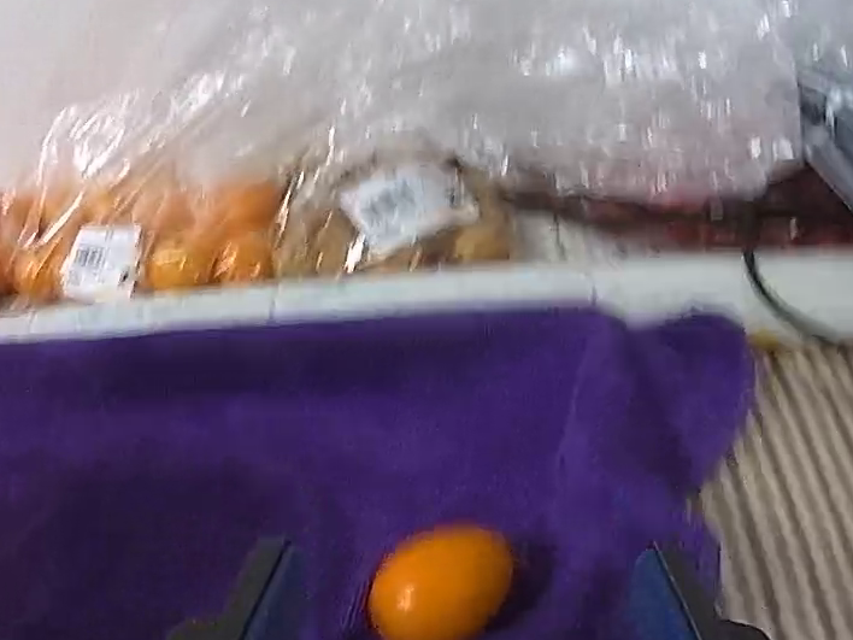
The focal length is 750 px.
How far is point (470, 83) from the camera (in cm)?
32.7
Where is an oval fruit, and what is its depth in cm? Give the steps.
Pixel: (441, 589)
Edge pixels: (400, 546), (483, 630)
Apparent size = √((483 - 400)² + (630 - 546)²) = 118 px
True size ≈ 3.2 cm
Depth = focal length · true size / apparent size = 750 · 3.2 / 118 = 20.3 cm
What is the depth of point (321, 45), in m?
0.35
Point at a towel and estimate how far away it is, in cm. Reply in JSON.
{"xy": [212, 416], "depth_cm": 27.9}
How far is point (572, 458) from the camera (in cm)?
21.7
